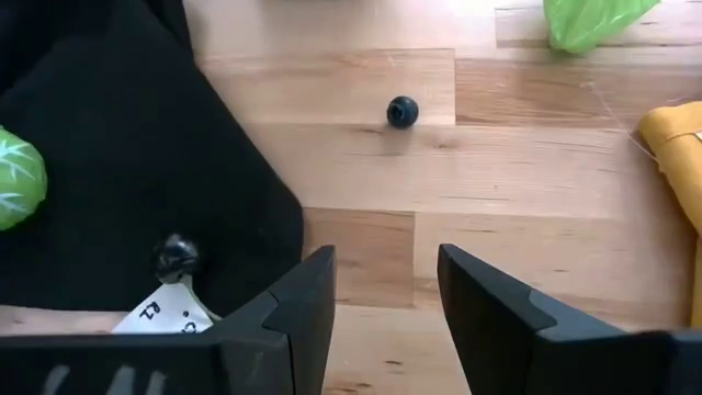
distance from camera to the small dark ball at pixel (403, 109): 16.8 cm
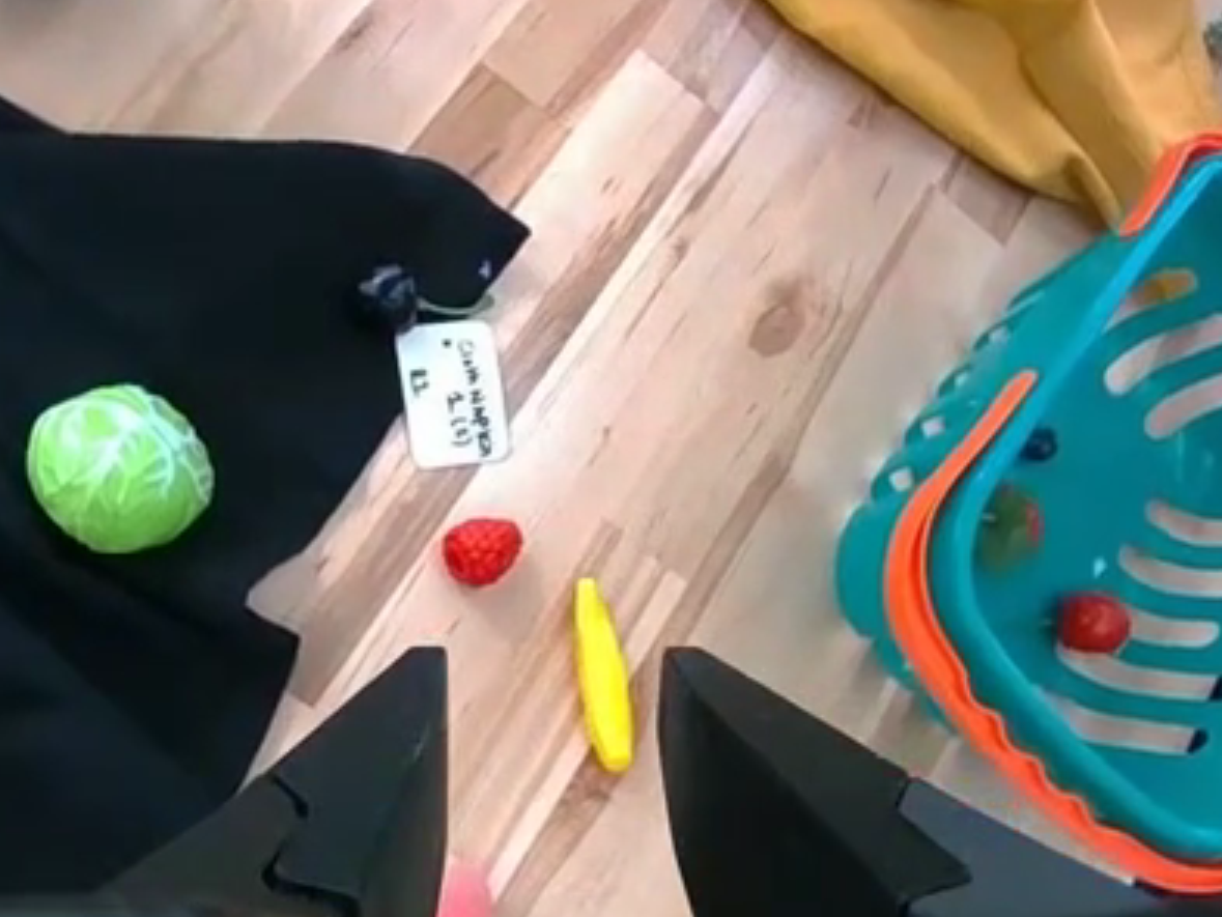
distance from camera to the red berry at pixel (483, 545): 33.7 cm
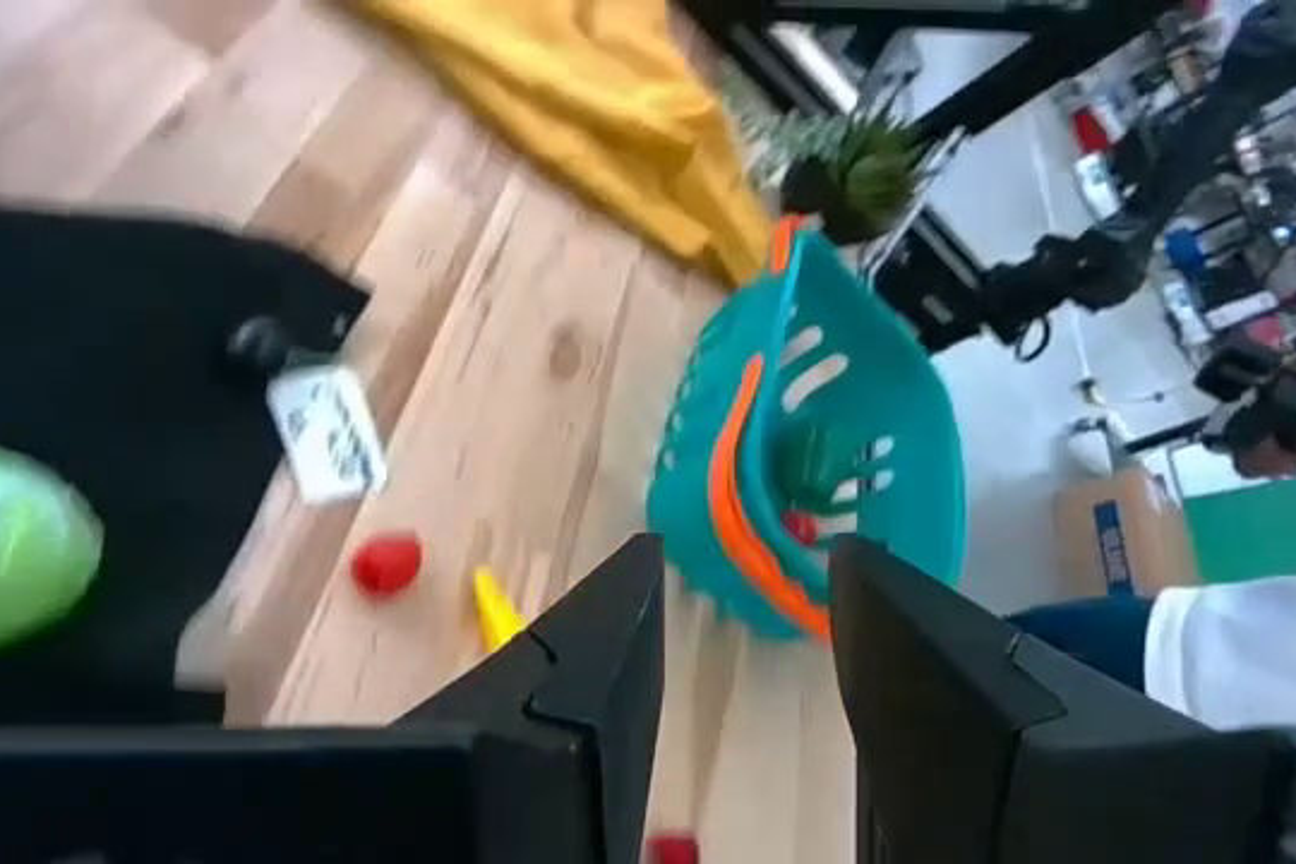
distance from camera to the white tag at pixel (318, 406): 30.3 cm
